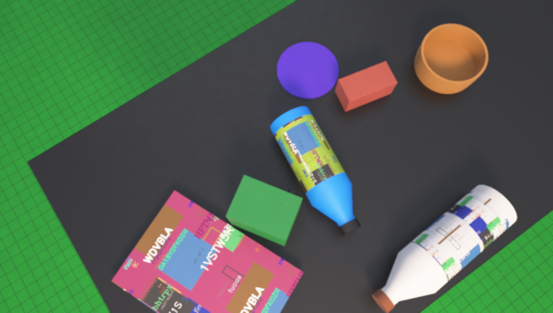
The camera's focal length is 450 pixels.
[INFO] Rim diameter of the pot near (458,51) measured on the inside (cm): 9.7 cm
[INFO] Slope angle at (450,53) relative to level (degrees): 0°
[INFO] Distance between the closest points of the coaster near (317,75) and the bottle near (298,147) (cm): 3.6 cm
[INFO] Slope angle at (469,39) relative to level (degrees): 89°
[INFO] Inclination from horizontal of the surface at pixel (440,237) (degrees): 32°
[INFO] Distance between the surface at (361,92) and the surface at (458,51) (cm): 20.1 cm
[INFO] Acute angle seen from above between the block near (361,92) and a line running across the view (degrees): 23°
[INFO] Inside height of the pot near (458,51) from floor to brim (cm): 3.9 cm
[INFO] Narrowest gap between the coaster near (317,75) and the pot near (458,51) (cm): 12.7 cm
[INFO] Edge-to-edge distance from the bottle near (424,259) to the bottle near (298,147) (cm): 6.4 cm
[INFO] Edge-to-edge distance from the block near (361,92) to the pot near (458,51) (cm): 5.3 cm
